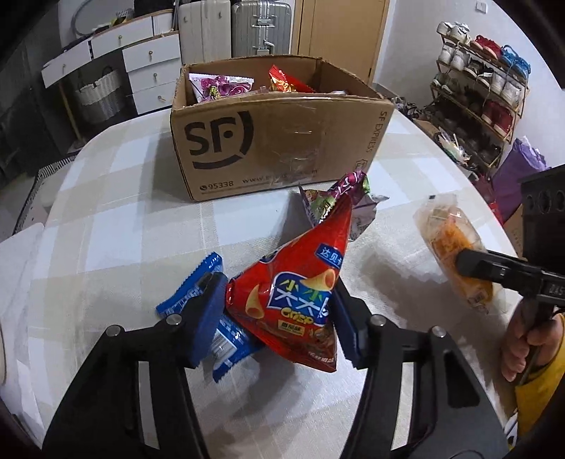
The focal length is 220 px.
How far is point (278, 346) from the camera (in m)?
0.108
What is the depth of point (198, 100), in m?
0.238
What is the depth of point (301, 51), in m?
1.570
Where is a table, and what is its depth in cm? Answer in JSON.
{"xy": [124, 219], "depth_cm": 20.7}
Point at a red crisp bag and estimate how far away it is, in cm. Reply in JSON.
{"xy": [297, 292], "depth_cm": 10.4}
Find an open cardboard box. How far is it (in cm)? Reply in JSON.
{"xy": [275, 141], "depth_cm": 18.9}
